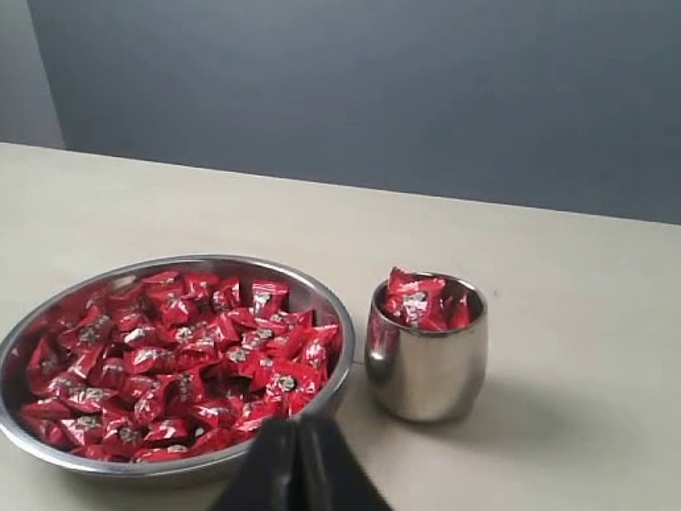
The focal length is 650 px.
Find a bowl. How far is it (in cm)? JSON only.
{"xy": [7, 363], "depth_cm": 41.5}
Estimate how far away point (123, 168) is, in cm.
80.1
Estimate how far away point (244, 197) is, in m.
0.714
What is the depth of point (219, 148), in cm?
112.7
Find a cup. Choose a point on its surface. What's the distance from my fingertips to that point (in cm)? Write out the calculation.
Where the fingertips would meet: pixel (298, 463), depth ≈ 12.0 cm
Cup: pixel (425, 371), depth ≈ 37.1 cm
Ahead = object depth − fingertip depth = 37.1 − 12.0 = 25.1 cm
Right of the fingertips ≈ 7.1 cm
Down from the fingertips ≈ 1.5 cm
Distance = √(ahead² + right² + down²) = √(25.1² + 7.1² + 1.5²) = 26.1 cm
